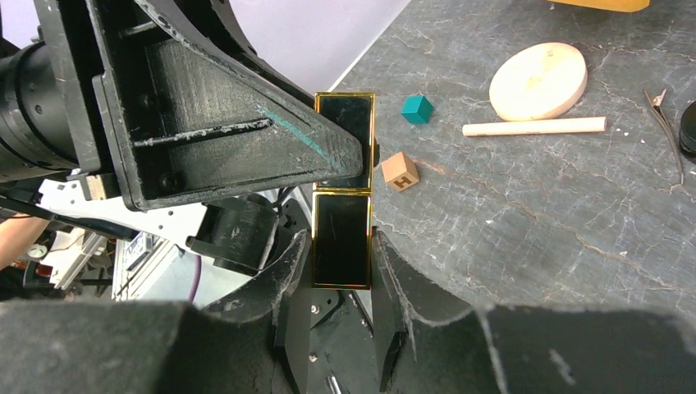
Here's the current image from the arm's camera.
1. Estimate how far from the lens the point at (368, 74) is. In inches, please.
22.0in
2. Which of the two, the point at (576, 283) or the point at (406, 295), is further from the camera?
the point at (576, 283)
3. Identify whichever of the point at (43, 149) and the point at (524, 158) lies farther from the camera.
the point at (524, 158)
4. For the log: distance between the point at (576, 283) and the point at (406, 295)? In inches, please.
10.3in
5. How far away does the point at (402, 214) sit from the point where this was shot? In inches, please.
16.1in
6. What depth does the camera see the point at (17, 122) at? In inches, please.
5.7in
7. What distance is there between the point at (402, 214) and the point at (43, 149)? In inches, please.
12.8in
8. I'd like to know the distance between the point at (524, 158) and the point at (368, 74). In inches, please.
11.9in
